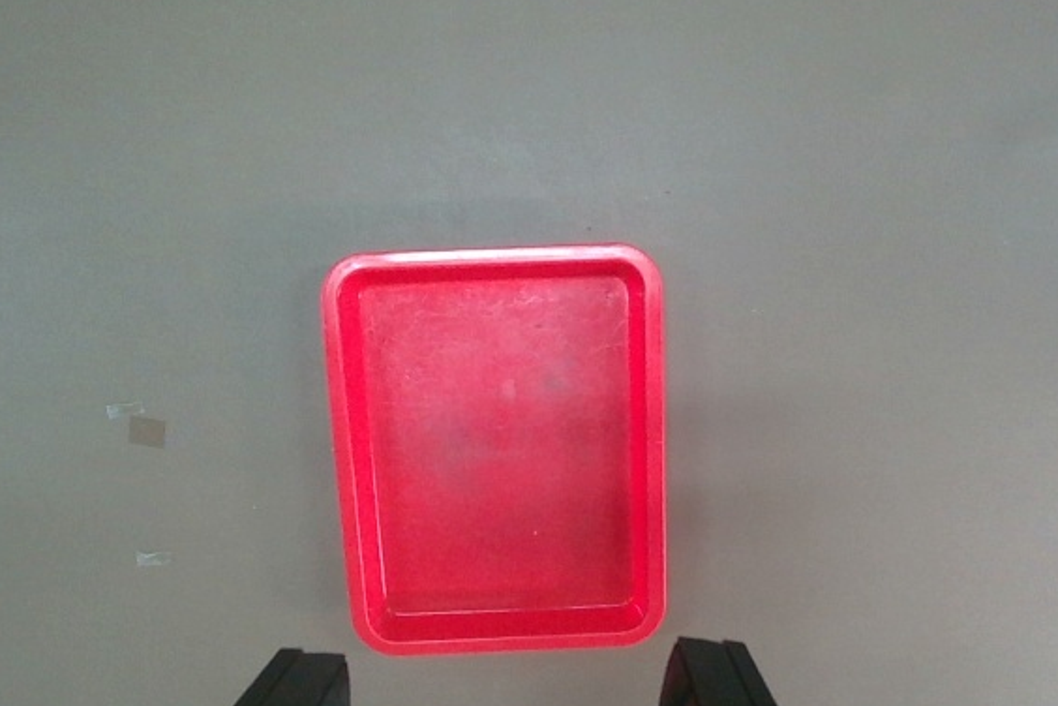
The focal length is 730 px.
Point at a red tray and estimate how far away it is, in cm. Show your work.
Position in the image: (498, 387)
Edge pixels: (490, 251), (504, 649)
Span in pixels = sqrt((504 - 490)**2 + (649 - 251)**2) = 398 px
Actual span ~ 32.9 cm
Distance from the camera = focal length * actual span / span in pixels = 730 * 32.9 / 398 = 60.3 cm
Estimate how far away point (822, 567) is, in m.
0.64
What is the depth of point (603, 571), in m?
0.63
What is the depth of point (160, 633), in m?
0.64
